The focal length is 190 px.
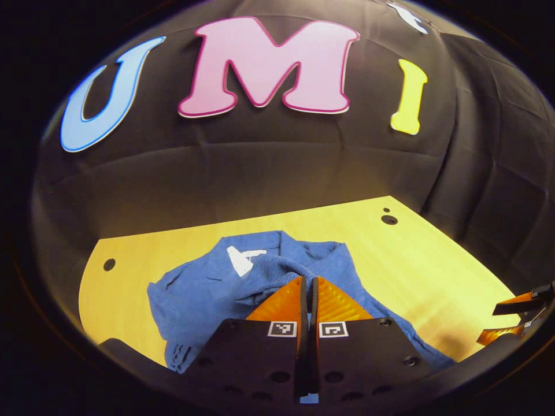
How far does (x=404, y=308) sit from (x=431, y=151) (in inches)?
24.13

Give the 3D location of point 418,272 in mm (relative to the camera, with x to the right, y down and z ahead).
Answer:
(301, 162, 292)

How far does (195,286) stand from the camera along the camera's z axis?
31.6 cm

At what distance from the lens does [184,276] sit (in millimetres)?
338

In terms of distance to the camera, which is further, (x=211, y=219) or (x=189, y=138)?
(x=211, y=219)

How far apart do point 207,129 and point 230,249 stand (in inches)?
11.75

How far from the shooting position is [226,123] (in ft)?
1.110

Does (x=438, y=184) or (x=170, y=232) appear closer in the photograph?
(x=170, y=232)

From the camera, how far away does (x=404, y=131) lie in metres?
0.400

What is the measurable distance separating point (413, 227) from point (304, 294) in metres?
0.503

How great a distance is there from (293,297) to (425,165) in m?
0.721

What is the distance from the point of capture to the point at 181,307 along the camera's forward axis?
265 mm

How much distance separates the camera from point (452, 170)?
1.618ft

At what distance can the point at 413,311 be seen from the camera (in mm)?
216

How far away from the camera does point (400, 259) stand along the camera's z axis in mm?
339

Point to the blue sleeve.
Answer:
(279,267)

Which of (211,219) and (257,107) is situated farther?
(211,219)

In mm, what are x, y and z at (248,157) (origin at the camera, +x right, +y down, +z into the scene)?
(-68, -130, 404)
